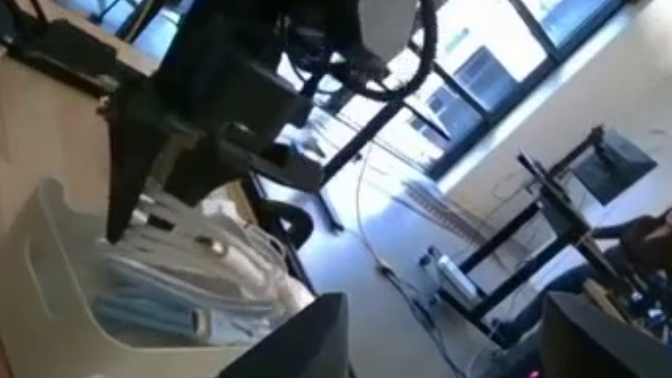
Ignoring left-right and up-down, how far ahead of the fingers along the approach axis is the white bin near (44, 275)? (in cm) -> 24.1 centimeters
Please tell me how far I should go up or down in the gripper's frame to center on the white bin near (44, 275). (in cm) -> Down: 11.3 centimeters
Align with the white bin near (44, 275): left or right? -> Left
